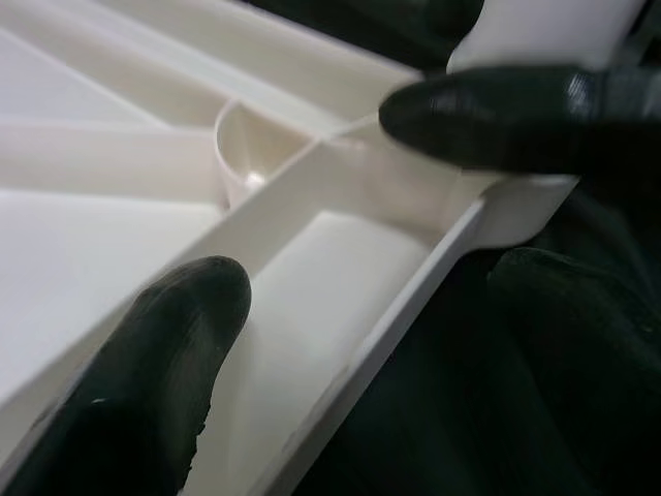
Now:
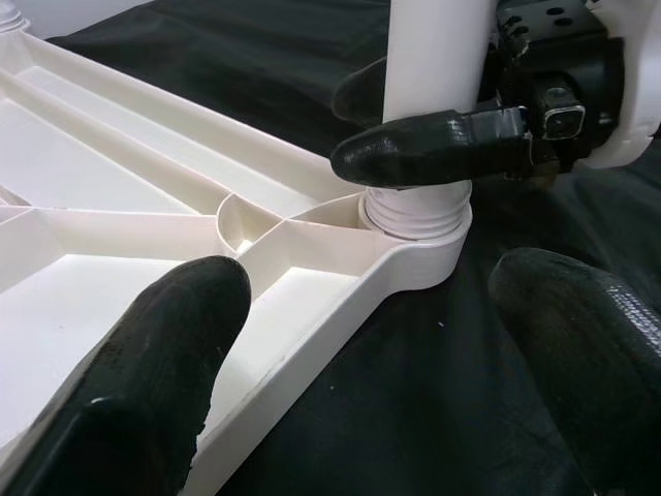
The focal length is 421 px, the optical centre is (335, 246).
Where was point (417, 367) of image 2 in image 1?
[494, 356]
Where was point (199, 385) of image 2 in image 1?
on the gripper
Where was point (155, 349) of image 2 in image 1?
on the gripper
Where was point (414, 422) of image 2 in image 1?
[498, 438]
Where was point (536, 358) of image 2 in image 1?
on the gripper
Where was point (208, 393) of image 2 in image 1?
on the gripper
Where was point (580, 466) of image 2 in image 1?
on the gripper
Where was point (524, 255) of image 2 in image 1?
on the gripper
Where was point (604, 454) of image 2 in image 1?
on the gripper
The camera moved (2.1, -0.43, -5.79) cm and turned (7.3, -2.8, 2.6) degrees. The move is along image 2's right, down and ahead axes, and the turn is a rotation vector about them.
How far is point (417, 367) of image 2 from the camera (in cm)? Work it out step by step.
Same point in image 1: (494, 356)
Lens distortion: small
With the camera's turn undone = (494, 356) rotated by (-7.3, 2.8, -2.6) degrees = (532, 410)
Parallax in x = 532 - 417 = 115 px
Pixels from centre = 532 - 335 = 197 px
Depth = (focal length * move right - pixels from centre * move ahead) / parallax = (421 * 2.1 - 197 * (-5.79)) / 115 = (884.1 - (-1140.63)) / 115 = 2024.73 / 115 = 17.6 cm
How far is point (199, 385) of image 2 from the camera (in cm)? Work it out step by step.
Same point in image 1: it moves with the camera, so can't triangulate
Estimated depth ≈ 7.2 cm
